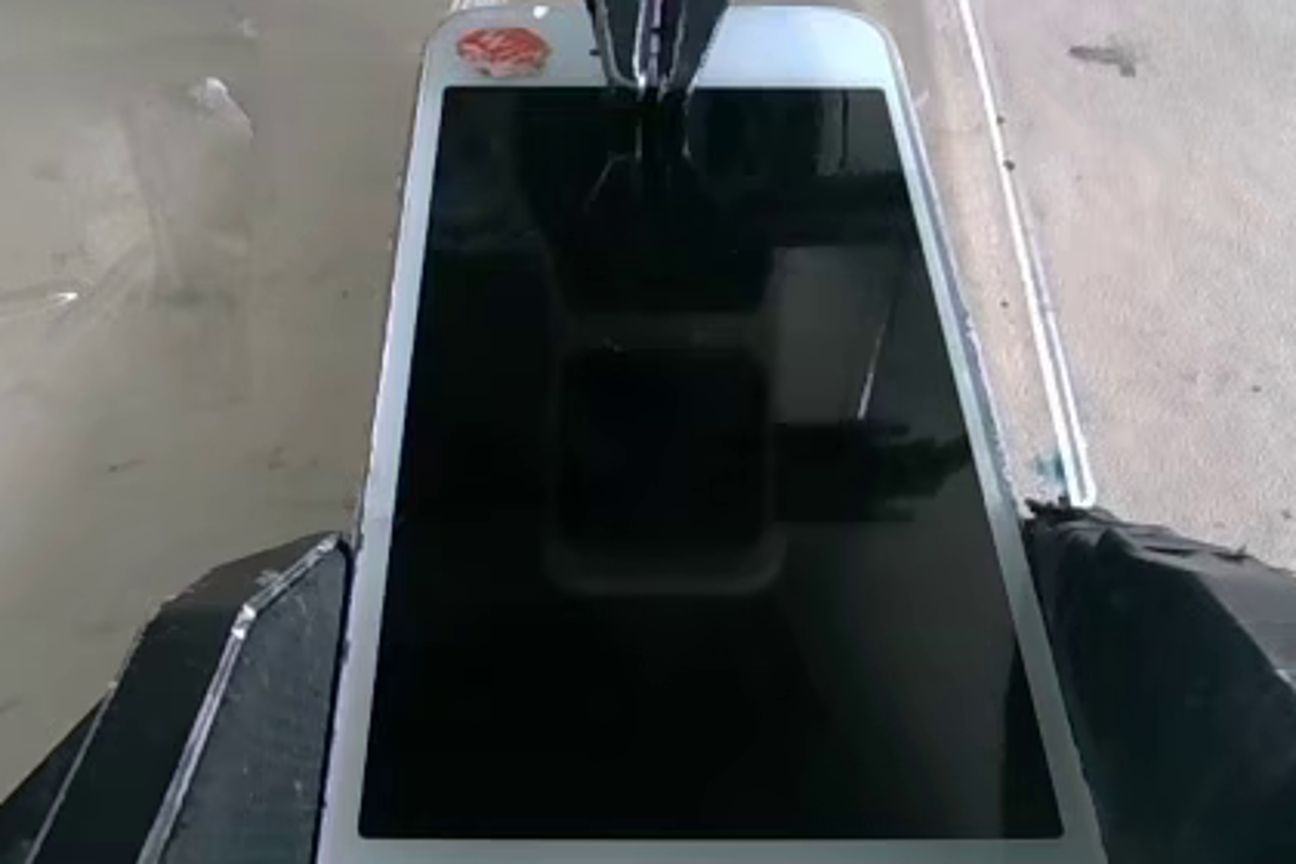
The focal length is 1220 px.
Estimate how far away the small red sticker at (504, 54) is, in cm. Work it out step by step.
Physical size ~ 1.1 cm
Edges: (458, 54), (550, 54)
Size in pixels = 550 - 458 = 92 px
Distance = focal length * physical size / size in pixels = 1220 * 1.1 / 92 = 14.6 cm
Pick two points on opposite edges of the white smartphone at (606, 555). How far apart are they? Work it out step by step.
Physical size ~ 5.3 cm
Edges: (359, 555), (1022, 555)
Size in pixels = 1022 - 359 = 663 px
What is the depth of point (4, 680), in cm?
11.4
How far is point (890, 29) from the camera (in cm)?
15.6
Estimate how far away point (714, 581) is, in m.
0.096
